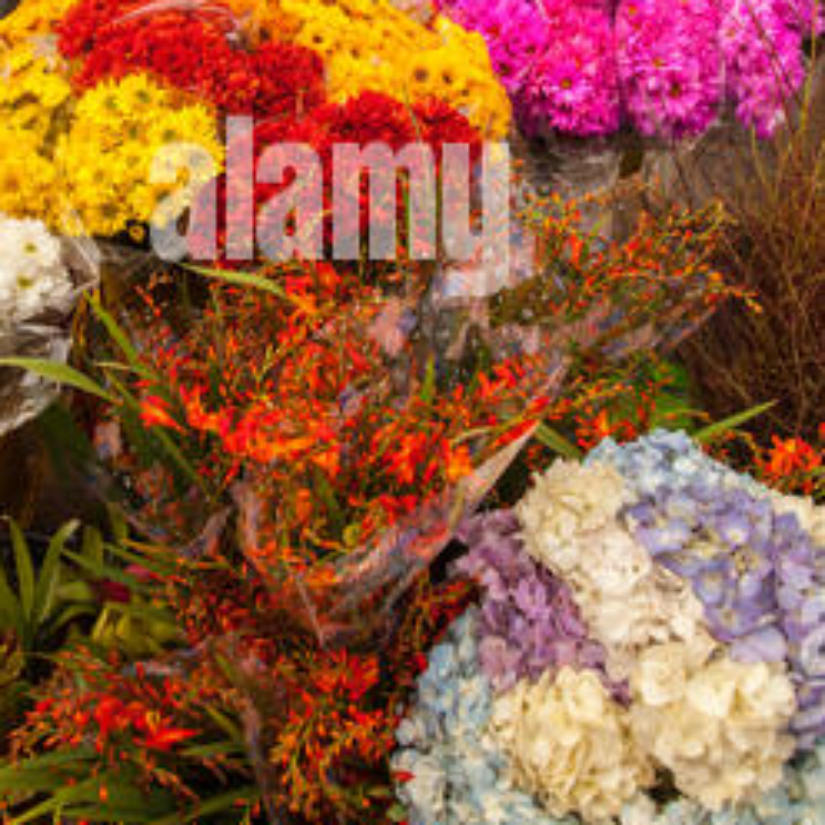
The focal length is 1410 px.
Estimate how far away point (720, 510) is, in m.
1.114
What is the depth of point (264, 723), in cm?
109.0
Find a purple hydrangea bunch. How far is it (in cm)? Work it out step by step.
Pixel: (523, 607)
Edge pixels: (470, 520), (620, 693)
Size in the image = √((620 - 470)² + (693 - 520)²) = 229 px
True size ≈ 17.9 cm
Distance = focal length × true size / size in the image = 1410 × 17.9 / 229 = 110.2 cm
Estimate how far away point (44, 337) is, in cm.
124.7
